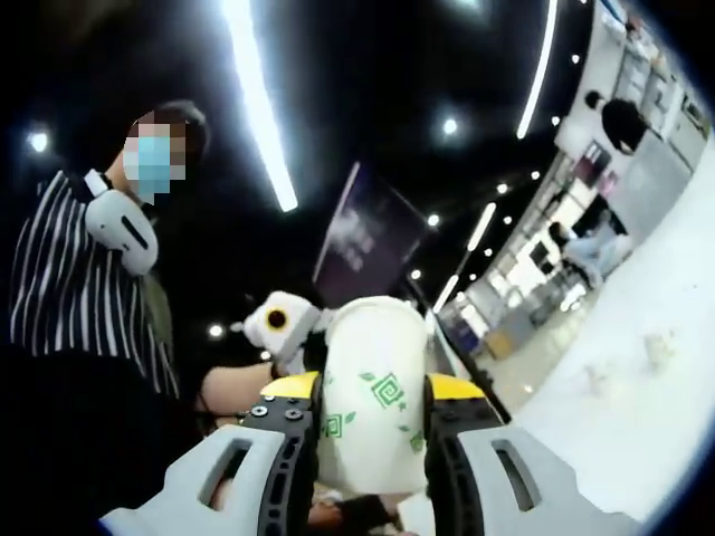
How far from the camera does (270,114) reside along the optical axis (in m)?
1.110

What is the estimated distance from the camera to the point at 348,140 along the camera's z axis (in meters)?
2.026

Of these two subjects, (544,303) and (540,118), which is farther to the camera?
(544,303)

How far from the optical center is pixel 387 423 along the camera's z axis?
8.1 cm

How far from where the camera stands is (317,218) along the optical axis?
251.4cm

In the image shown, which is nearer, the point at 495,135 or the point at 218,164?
the point at 218,164

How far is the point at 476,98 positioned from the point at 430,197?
1546mm

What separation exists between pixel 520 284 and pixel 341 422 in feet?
17.293

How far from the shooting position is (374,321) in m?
0.114

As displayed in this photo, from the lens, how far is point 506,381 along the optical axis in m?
3.029

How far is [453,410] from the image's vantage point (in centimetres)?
7.3

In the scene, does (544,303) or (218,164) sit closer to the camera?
(218,164)

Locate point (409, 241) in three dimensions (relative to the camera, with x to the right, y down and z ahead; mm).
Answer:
(104, -81, 619)

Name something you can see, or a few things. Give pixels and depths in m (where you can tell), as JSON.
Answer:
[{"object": "white table", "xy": [627, 431]}, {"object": "white paper cup", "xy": [373, 409], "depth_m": 0.084}, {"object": "striped shirt", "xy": [67, 289]}]

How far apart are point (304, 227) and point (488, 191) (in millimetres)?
3085

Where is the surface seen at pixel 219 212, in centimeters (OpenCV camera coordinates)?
(-143.9, -57.1, 189.2)

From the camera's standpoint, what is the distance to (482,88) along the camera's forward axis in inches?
79.27

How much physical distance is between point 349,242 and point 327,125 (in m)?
1.618
